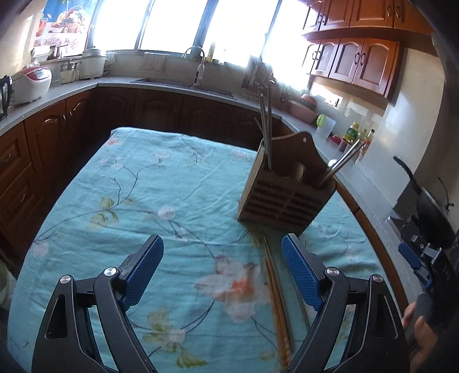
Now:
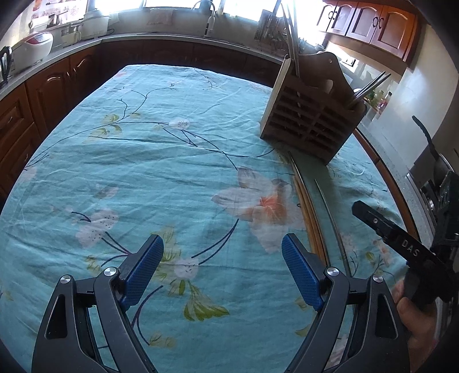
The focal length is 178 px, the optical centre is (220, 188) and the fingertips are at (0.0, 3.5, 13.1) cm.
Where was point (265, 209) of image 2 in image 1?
[236, 291]
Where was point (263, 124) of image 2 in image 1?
[239, 208]
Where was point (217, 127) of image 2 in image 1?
[199, 215]
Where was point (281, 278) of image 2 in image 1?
[246, 340]
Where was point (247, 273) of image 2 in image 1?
[220, 338]
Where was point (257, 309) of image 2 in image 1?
[228, 361]
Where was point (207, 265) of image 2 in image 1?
[191, 333]
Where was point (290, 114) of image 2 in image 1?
[263, 201]
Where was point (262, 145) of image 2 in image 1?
[238, 230]
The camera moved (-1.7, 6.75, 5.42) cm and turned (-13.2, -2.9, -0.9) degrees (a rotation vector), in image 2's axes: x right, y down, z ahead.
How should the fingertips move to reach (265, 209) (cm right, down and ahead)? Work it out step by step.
Match in image 1: (236, 291)
Lens distortion: too large to triangulate
Depth ≈ 18.7 cm
Right of the camera ≈ 4.9 cm
Down from the camera ≈ 2.4 cm
Offset = (right, down, depth) - fingertips = (4.9, 2.4, 18.7) - (0.0, 3.5, 13.1) = (4.9, -1.1, 5.6) cm
Between the fingers? no
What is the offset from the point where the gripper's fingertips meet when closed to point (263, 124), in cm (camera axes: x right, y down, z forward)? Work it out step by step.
Match in image 1: (239, 208)
Lens distortion: too large to triangulate
Depth ≈ 28.1 cm
Right of the camera ≈ 7.2 cm
Down from the camera ≈ -10.8 cm
Offset = (right, down, depth) - fingertips = (7.2, -10.8, 28.1) - (0.0, 3.5, 13.1) = (7.2, -14.3, 15.0) cm
Between the fingers? no
